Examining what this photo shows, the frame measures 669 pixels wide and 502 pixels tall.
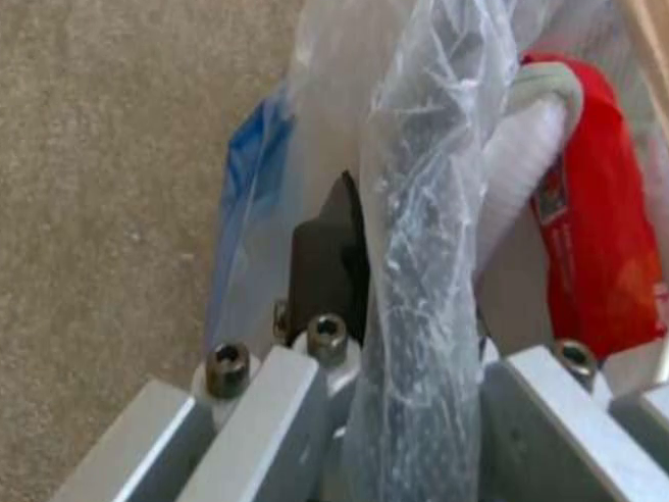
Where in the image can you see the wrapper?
[600, 233]

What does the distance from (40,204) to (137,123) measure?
0.075 m

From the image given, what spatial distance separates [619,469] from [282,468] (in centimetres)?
4.8

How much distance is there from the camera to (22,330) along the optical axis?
0.309 meters

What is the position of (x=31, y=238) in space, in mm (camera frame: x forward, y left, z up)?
(318, 198, 6)

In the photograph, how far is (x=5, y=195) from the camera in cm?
31.9

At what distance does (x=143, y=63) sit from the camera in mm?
354

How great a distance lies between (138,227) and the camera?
0.336 m

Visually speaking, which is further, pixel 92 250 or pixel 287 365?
pixel 92 250

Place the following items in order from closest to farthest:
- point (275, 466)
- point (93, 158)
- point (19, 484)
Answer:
1. point (275, 466)
2. point (19, 484)
3. point (93, 158)

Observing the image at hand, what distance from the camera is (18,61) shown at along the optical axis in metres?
0.333

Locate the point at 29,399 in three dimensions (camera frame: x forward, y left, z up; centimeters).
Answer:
(30.4, 18.9, -6.9)

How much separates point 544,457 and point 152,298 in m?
0.293

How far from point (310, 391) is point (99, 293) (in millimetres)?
280

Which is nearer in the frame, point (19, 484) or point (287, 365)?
point (287, 365)

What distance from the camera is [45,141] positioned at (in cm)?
33.0

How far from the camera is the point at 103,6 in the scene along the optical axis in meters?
0.353

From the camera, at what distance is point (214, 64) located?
36.6cm
